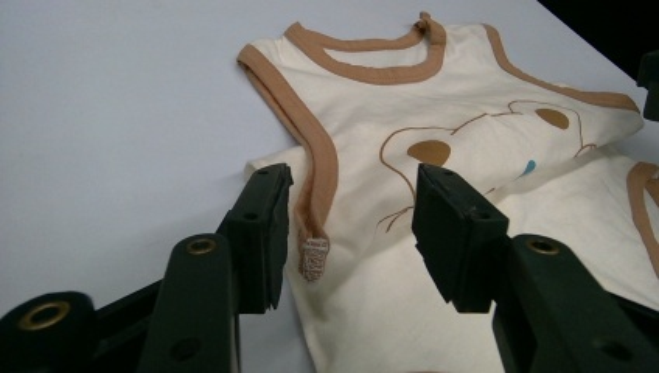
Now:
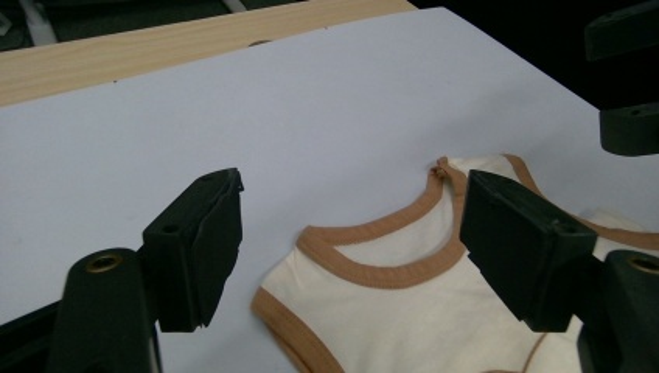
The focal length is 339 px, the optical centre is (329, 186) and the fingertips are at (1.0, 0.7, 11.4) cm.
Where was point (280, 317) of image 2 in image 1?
[260, 63]
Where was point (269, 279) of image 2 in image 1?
[258, 42]
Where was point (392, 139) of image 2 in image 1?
out of view
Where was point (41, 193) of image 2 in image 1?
out of view
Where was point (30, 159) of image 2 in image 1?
out of view
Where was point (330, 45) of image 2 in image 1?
out of view
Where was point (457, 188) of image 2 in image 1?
[434, 38]
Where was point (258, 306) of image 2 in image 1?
[244, 52]
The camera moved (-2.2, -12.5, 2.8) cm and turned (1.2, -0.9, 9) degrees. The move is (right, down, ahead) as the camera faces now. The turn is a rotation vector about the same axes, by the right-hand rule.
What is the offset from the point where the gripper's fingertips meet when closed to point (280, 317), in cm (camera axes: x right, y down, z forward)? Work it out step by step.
Match in image 1: (260, 63)
Lens distortion: small
Corrected for the turn = (260, 63) rotated by (-1.2, 0.9, -9) degrees = (248, 83)
Disparity in y = 83 - 317 = -234 px
Pixels from centre = 83 - 186 = -103 px
Depth = (focal length · move down - pixels from centre · move ahead) / disparity = (339 · (-12.5) - (-103) · 2.8) / (-234) = (-4237.5 - (-288.4)) / (-234) = -3949.1 / (-234) = 16.9 cm
Right of the camera = (x - centre x) · depth / focal length = (280 - 329) · 16.9 / 339 = -2.4 cm
Down from the camera = (y - centre y) · depth / focal length = (317 - 186) · 16.9 / 339 = 6.5 cm
Offset = (right, down, depth) - fingertips = (-2.4, 6.5, 16.9) - (1.0, 0.7, 11.4) = (-3.4, 5.8, 5.5) cm
Between the fingers? no
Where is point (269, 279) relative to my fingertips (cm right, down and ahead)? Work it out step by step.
Match in image 1: (258, 42)
Lens distortion: small
Corrected for the turn = (258, 42) rotated by (-1.2, 0.9, -9) degrees = (243, 63)
Disparity in y = 63 - 279 = -216 px
Pixels from centre = 63 - 186 = -123 px
Depth = (focal length · move down - pixels from centre · move ahead) / disparity = (339 · (-12.5) - (-123) · 2.8) / (-216) = (-4237.5 - (-344.4)) / (-216) = -3893.1 / (-216) = 18.0 cm
Right of the camera = (x - centre x) · depth / focal length = (269 - 329) · 18.0 / 339 = -3.2 cm
Down from the camera = (y - centre y) · depth / focal length = (279 - 186) · 18.0 / 339 = 4.9 cm
Offset = (right, down, depth) - fingertips = (-3.2, 4.9, 18.0) - (1.0, 0.7, 11.4) = (-4.2, 4.2, 6.6) cm
Between the fingers? no
